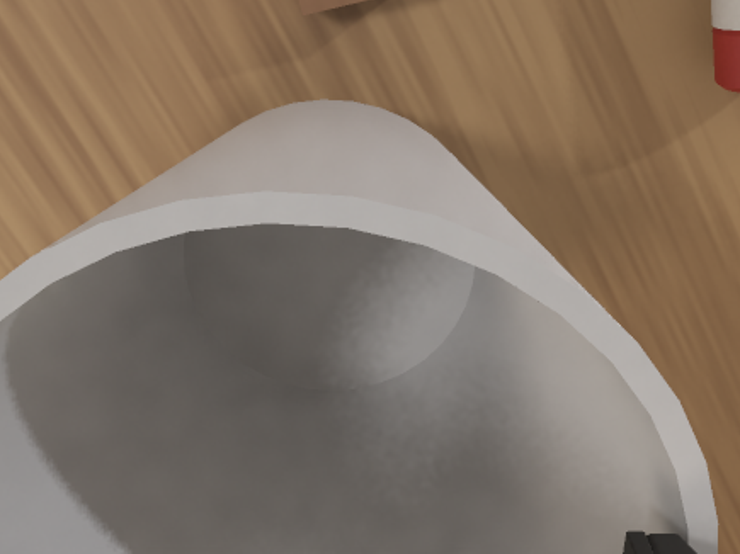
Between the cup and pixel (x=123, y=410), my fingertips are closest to pixel (x=123, y=410).
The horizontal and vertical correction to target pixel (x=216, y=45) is 1.4cm left and 3.5cm up.
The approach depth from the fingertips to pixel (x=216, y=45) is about 9.1cm.
